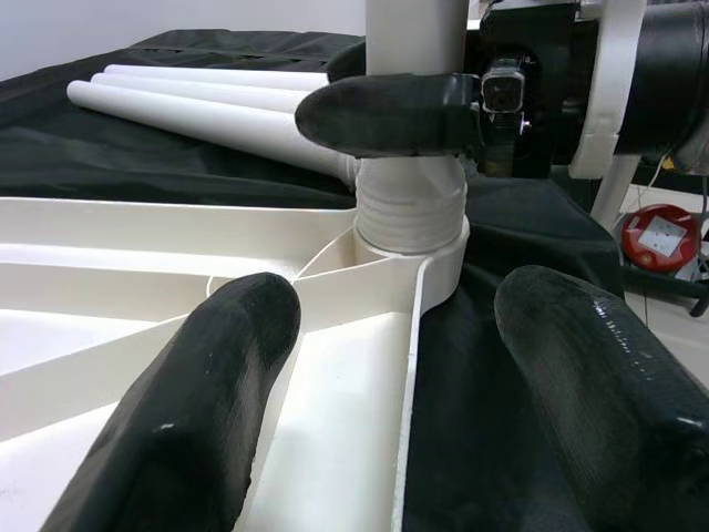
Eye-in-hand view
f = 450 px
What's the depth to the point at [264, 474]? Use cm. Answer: 15.1
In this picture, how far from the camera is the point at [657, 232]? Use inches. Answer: 42.9
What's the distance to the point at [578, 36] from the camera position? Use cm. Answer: 13.2
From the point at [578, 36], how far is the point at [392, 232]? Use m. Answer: 0.098
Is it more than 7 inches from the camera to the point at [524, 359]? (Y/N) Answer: N.
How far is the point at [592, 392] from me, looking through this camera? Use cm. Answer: 6.4
